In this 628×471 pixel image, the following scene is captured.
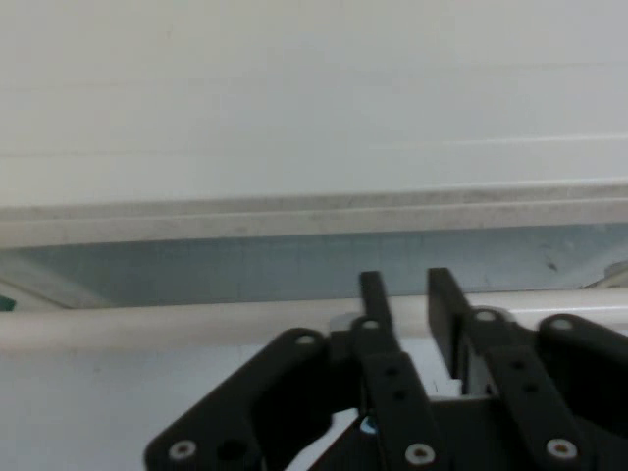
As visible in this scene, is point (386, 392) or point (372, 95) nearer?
point (386, 392)

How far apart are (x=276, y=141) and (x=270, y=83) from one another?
2.8cm

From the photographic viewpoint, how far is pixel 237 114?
0.25 m

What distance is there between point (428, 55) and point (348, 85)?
0.04 meters

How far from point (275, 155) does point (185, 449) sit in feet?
0.49

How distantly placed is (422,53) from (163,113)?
111mm

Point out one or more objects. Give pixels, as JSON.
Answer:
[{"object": "door glass", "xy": [245, 266]}, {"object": "white handle bar", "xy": [148, 326]}]

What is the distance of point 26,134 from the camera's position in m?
0.25

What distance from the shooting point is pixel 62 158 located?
0.798 feet

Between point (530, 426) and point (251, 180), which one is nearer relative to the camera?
point (530, 426)

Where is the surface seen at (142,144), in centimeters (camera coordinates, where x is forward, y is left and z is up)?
(24.3, 7.0, 3.7)

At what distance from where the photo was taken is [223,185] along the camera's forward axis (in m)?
0.23

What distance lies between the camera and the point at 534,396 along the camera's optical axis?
4.22 inches

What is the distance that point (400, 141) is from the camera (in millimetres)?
237

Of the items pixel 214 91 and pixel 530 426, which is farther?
pixel 214 91

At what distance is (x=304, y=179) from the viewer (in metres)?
0.23

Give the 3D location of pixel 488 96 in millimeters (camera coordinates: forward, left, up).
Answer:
(242, -70, 56)

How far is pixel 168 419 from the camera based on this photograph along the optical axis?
503 mm
